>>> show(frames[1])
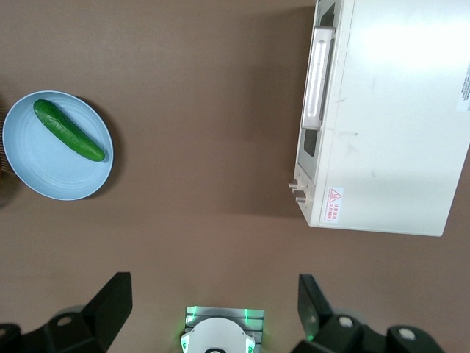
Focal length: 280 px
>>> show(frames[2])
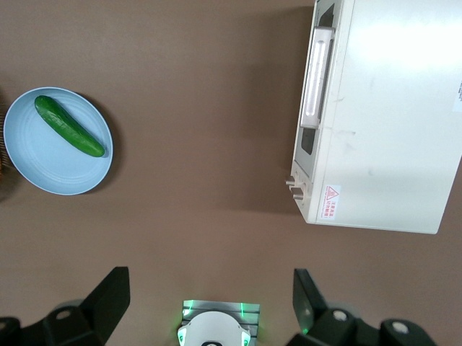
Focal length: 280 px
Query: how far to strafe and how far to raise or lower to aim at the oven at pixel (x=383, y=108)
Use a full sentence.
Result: The sideways and vertical offset from the gripper's axis to the oven at pixel (x=383, y=108) is 20.9 cm right and 11.2 cm up.
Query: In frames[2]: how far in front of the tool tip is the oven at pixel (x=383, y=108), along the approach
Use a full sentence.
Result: Ignoring sideways offset, the oven at pixel (x=383, y=108) is ahead of the fingertips along the gripper's pointing direction by 23.3 cm.
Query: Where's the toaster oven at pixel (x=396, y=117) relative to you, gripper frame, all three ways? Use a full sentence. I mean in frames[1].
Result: To touch the toaster oven at pixel (x=396, y=117), the robot must shift its gripper 22.0 cm right, 10.4 cm up and 23.7 cm forward.
